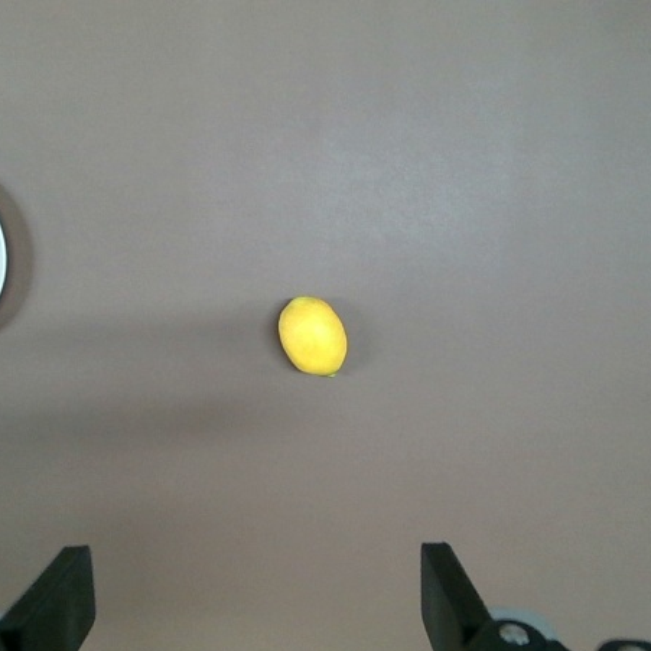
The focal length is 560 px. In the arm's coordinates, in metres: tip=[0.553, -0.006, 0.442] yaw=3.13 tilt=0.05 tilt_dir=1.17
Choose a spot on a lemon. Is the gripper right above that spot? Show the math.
Lemon: at (312, 335)
Going straight down, the gripper lands at: (287, 343)
Offset right in the image ≈ 0.025 m
Offset up in the image ≈ 0.008 m
Image right, in the arm's axes = (cos(yaw), sin(yaw)) = (cos(3.13), sin(3.13)) = (-1.000, 0.012)
Image up, in the arm's axes = (-sin(yaw), cos(yaw)) = (-0.012, -1.000)
Move = offset right × image right + offset up × image up = 0.025 × (-1.000, 0.012) + 0.008 × (-0.012, -1.000) = (-0.025, -0.008) m
Goal = tip + move = (0.553, -0.006) + (-0.025, -0.008) = (0.528, -0.014) m
Length of the move = √((-0.025)² + (-0.008)²) = 0.026 m
Lined up (within 0.02 m)? 0.026 ≥ 0.02, so no
